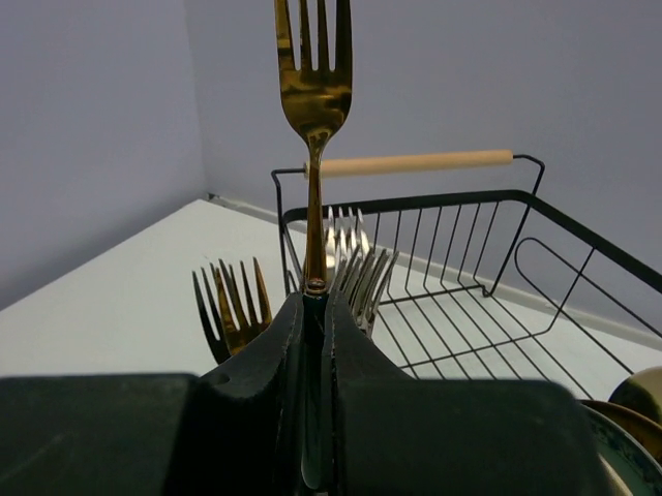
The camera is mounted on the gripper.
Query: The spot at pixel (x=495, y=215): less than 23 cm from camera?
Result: no
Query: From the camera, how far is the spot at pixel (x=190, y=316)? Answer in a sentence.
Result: The range from the camera to the spot at pixel (x=190, y=316) is 48.6 cm.
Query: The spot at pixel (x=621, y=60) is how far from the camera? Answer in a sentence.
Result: From where the picture was taken, the spot at pixel (x=621, y=60) is about 40.4 cm away.
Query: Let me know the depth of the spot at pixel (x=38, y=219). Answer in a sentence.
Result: The camera is separated from the spot at pixel (x=38, y=219) by 50.9 cm.
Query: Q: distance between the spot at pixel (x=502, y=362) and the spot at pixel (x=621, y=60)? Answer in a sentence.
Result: From the spot at pixel (x=502, y=362) to the spot at pixel (x=621, y=60) it is 33.2 cm.
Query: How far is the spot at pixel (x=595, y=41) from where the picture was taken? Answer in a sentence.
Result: Relative to the camera, the spot at pixel (x=595, y=41) sits at a depth of 40.6 cm.
